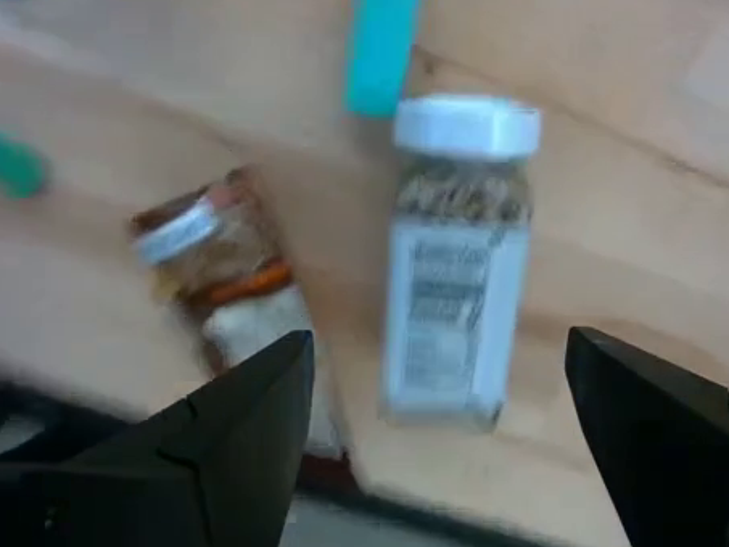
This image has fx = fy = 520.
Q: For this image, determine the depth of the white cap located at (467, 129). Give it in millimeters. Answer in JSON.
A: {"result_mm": 141}
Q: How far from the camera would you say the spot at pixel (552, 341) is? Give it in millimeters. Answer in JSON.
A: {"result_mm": 209}
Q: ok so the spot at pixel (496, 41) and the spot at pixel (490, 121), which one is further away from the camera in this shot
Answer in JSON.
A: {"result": "spot at pixel (496, 41)"}
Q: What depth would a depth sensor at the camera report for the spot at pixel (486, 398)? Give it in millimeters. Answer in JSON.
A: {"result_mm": 173}
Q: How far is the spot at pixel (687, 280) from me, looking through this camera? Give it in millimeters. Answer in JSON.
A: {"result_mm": 192}
